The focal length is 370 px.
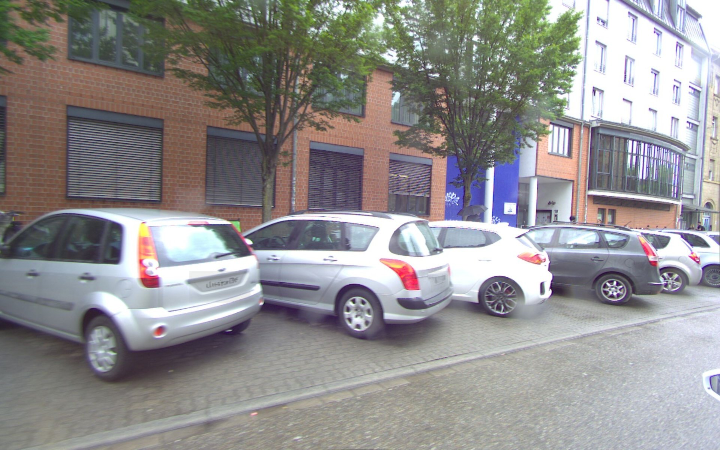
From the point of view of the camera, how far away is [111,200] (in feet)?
36.0

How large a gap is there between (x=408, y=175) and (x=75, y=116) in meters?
11.9

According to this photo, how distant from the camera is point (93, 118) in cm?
1068

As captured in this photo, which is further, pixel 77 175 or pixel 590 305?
pixel 77 175

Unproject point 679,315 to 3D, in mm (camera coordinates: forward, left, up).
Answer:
(6657, -5710, -1517)

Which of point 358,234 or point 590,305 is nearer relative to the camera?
point 358,234

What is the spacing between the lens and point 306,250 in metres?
5.02

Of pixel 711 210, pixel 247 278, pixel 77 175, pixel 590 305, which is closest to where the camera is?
pixel 247 278

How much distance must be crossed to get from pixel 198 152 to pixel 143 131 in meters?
1.63

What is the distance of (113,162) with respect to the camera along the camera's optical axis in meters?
10.9

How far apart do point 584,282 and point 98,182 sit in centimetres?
1295

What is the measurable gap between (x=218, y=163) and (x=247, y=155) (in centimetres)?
103

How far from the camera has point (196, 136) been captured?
472 inches

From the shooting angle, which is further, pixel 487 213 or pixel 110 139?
pixel 487 213

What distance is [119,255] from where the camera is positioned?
320 centimetres

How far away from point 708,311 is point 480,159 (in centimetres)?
709

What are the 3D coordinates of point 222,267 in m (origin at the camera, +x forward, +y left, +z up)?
(3.75, 1.43, -0.39)

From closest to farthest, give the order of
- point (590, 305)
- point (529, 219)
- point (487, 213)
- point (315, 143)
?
point (590, 305)
point (315, 143)
point (487, 213)
point (529, 219)

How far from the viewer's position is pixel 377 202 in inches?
614

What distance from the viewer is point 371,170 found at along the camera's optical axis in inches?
607

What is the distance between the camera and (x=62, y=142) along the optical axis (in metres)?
10.4

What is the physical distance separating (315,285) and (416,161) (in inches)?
498

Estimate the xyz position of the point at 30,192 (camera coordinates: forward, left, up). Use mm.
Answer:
(9988, 8998, 919)
